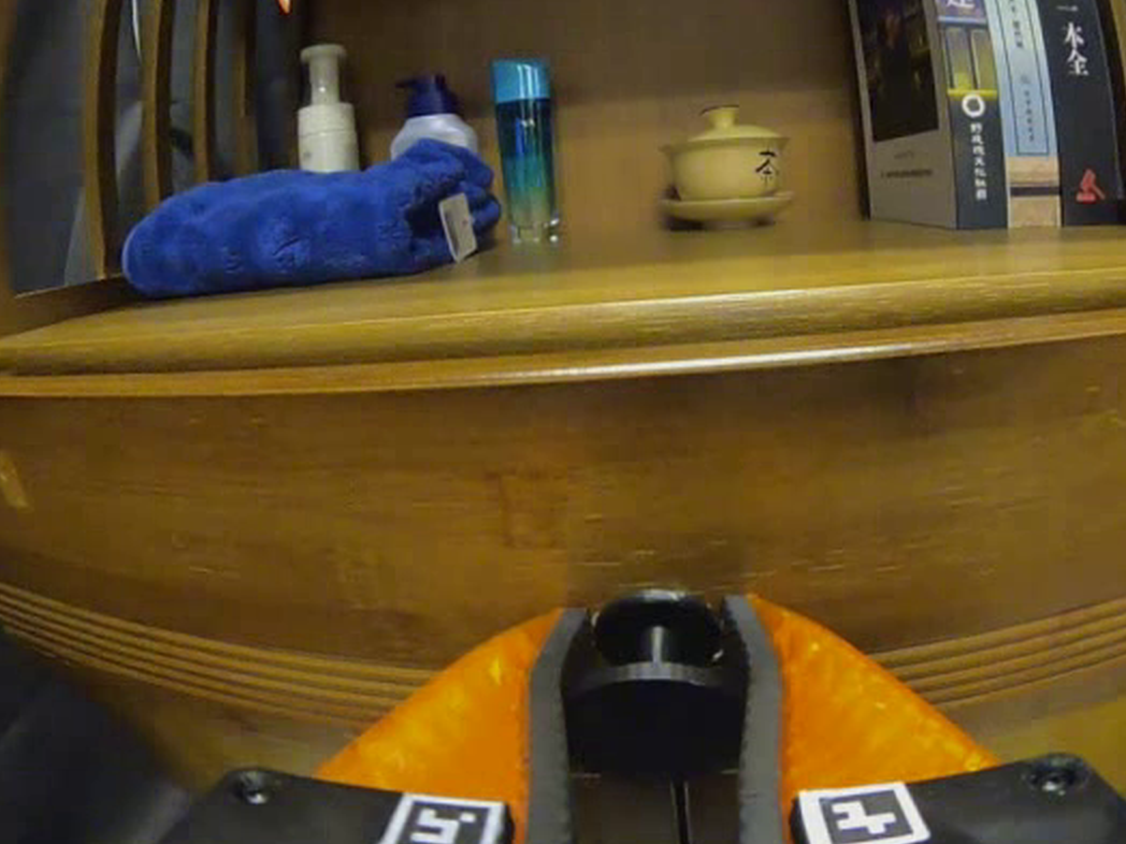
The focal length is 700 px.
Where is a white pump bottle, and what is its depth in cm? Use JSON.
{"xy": [325, 110], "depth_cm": 50.8}
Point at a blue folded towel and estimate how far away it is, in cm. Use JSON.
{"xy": [308, 222], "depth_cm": 31.1}
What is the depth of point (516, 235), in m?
0.547
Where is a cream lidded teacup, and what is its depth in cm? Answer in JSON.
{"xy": [729, 162], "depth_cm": 48.3}
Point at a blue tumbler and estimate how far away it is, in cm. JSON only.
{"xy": [525, 147], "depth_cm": 53.0}
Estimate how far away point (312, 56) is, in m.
0.494
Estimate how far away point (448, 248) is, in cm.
37.5
